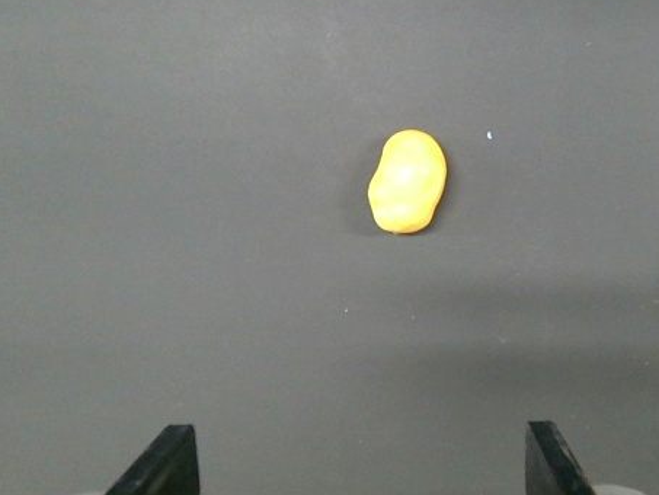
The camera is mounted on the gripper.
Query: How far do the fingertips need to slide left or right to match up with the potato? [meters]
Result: The left/right displacement of the potato relative to the tool tip is 0.019 metres right.
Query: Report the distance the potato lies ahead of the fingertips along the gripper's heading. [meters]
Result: For the fingertips to be even with the potato, the arm must advance 0.341 metres.
